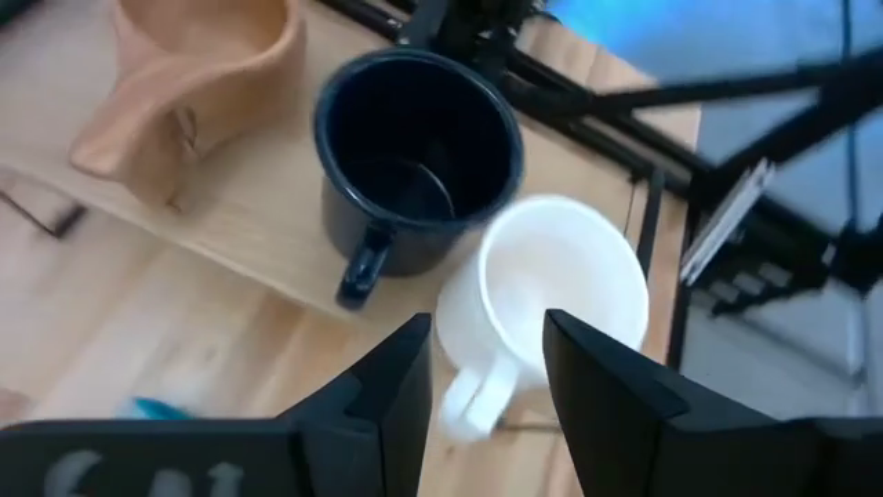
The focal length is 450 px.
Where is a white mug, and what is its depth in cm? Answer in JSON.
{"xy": [553, 261], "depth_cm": 22.0}
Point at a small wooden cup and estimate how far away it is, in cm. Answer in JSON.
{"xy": [210, 60], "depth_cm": 21.9}
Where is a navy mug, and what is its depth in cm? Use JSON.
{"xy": [415, 124], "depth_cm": 26.5}
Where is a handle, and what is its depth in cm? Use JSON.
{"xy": [366, 262], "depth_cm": 20.2}
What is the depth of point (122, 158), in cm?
19.0
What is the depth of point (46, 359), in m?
0.325
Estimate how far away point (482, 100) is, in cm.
23.5
